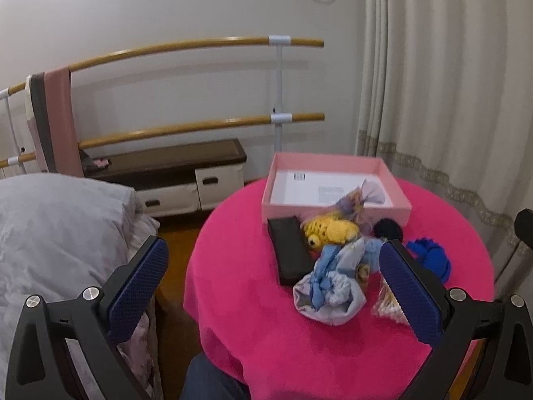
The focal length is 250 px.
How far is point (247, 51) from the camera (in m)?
1.705
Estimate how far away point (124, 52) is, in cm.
121.6
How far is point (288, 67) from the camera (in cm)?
186.3
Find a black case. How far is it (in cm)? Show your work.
Position in the image: (294, 260)
Edges: (275, 253), (307, 246)
Apparent span = sqrt((307 - 275)^2 + (253 - 246)^2) = 33 px
Physical span: about 5.4 cm
Depth = focal length * physical span / apparent span = 250 * 5.4 / 33 = 40.9 cm
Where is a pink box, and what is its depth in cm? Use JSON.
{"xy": [296, 174], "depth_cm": 64.3}
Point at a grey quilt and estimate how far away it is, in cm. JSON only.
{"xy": [71, 225], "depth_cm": 45.0}
